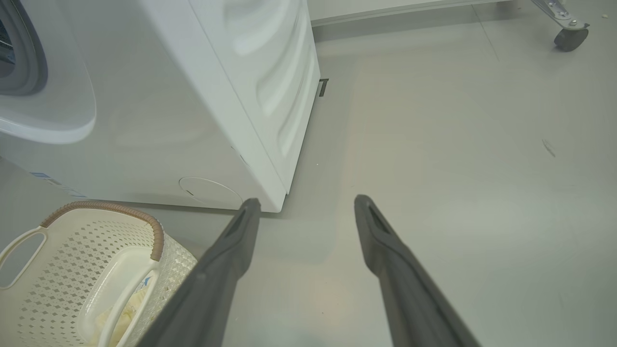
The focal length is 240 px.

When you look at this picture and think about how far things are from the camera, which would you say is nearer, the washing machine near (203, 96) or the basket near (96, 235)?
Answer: the washing machine
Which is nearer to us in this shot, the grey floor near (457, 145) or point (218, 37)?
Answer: point (218, 37)
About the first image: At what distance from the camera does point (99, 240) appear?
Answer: approx. 45.2 centimeters
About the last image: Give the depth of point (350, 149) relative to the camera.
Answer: approx. 51.8 centimeters
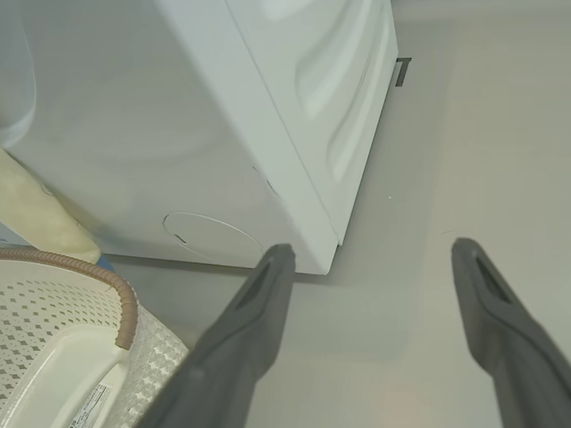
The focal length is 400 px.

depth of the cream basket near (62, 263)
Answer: approx. 41.9 centimeters
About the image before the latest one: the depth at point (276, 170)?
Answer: approx. 40.0 centimeters
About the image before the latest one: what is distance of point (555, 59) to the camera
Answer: approx. 55.2 centimeters
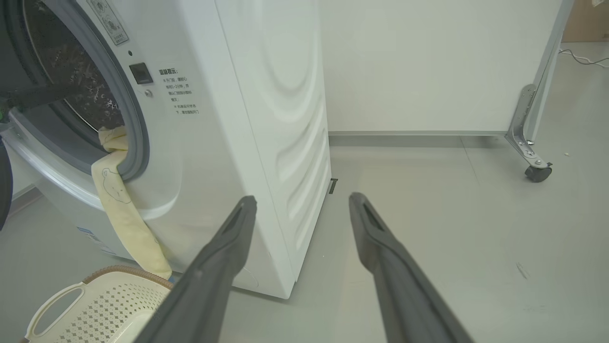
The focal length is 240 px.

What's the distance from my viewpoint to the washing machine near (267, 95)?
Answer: approx. 33.3 centimeters
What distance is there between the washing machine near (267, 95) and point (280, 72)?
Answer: approx. 5.7 centimeters
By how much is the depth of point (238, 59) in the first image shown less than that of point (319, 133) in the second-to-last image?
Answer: 10.4 centimeters
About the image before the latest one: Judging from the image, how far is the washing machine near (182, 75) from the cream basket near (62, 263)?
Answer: approx. 25.7 centimeters
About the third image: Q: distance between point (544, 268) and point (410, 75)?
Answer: approx. 62.6 centimeters
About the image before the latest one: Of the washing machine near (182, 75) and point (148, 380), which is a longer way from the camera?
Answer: point (148, 380)
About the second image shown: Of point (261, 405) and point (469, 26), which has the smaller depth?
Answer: point (261, 405)
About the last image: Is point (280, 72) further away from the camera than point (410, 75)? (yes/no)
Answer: no
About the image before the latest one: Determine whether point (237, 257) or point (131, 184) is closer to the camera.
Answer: point (131, 184)
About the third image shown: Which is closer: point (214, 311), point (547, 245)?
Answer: point (214, 311)
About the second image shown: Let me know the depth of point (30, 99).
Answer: approx. 32.0 centimeters
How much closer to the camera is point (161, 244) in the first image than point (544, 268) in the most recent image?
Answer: 18.0 centimeters
